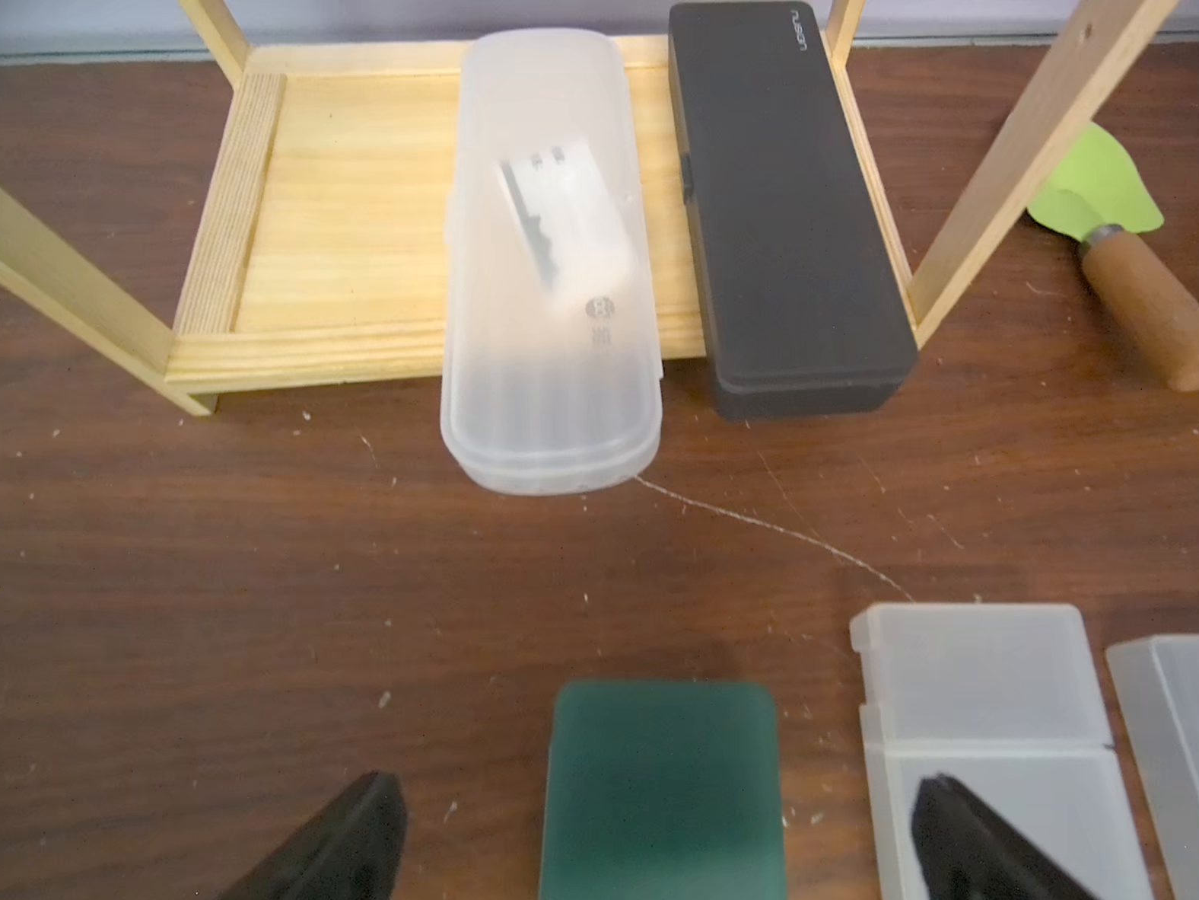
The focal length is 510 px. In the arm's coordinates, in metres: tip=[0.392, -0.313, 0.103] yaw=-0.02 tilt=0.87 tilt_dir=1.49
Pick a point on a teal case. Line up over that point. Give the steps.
Teal case: pixel (663, 801)
Spot straight below the gripper: (647, 758)
Gap right in the picture ≈ 0.005 m
Gap up in the picture ≈ -0.011 m
Picture right, in the arm's axes = (cos(yaw), sin(yaw)) = (cos(-0.02), sin(-0.02)) = (1.000, -0.020)
Picture up, in the arm's axes = (-sin(yaw), cos(yaw)) = (0.020, 1.000)
Move = gap right · picture right + gap up · picture up = 0.005 · (1.000, -0.020) + (-0.011) · (0.020, 1.000) = (0.005, -0.011) m
Goal = tip + move = (0.392, -0.313) + (0.005, -0.011) = (0.397, -0.324) m
Length of the move = √(0.005² + (-0.011)²) = 0.012 m
Lined up before moving (within 0.02 m)? 0.012 < 0.02, so yes
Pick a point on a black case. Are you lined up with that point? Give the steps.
Black case: pixel (806, 321)
Spot straight below the gripper: (647, 758)
Gap right in the picture ≈ 0.053 m
Gap up in the picture ≈ 0.128 m
Picture right, in the arm's axes = (cos(yaw), sin(yaw)) = (cos(-0.02), sin(-0.02)) = (1.000, -0.020)
Picture up, in the arm's axes = (-sin(yaw), cos(yaw)) = (0.020, 1.000)
Move = gap right · picture right + gap up · picture up = 0.053 · (1.000, -0.020) + 0.128 · (0.020, 1.000) = (0.056, 0.127) m
Goal = tip + move = (0.392, -0.313) + (0.056, 0.127) = (0.448, -0.186) m
Length of the move = √(0.056² + 0.127²) = 0.139 m
Lined up (within 0.02 m)? 0.139 ≥ 0.02, so no
